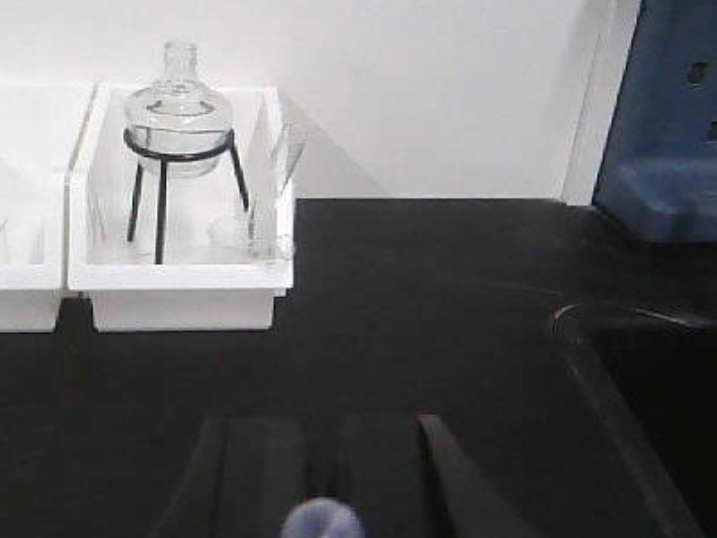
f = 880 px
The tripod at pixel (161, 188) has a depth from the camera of 24 inches.
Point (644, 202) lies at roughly 31 inches from the camera.
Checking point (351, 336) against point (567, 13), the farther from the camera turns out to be point (567, 13).
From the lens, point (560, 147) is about 33 inches away.
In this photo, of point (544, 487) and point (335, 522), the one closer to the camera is point (335, 522).
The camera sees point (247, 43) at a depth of 29 inches.
